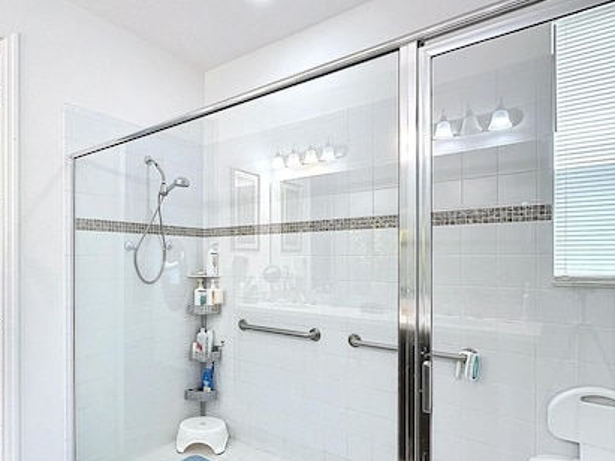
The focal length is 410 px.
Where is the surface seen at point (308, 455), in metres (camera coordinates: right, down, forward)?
(0.00, 1.19, 2.06)

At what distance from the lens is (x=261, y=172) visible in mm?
2345

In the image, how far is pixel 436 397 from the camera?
1.83m

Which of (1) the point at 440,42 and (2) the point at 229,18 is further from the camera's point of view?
(2) the point at 229,18

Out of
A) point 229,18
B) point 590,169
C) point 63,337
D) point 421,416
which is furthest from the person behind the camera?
point 229,18

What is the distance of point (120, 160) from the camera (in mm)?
2176

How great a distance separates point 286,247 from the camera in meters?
2.23

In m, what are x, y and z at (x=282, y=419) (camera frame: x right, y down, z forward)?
(-0.15, 1.05, 2.18)

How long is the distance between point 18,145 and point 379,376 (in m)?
2.00

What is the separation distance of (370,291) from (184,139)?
1.36 metres

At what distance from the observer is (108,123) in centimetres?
225

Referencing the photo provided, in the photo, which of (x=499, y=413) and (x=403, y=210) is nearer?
(x=403, y=210)

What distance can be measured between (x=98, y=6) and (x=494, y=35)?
6.52ft

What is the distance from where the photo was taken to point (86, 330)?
6.63 feet

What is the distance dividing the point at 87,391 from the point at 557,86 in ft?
8.36

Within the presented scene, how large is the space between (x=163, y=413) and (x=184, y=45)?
2.27 metres

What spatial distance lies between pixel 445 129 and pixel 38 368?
7.21 ft

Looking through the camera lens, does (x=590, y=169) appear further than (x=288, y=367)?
No

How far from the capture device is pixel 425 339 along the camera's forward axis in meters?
1.20

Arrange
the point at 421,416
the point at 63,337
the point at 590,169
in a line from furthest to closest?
the point at 63,337 → the point at 590,169 → the point at 421,416

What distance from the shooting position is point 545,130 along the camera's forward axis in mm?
1729

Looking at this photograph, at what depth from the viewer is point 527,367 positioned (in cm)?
169

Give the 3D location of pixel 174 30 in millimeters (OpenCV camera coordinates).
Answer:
(-798, -1161, 2412)
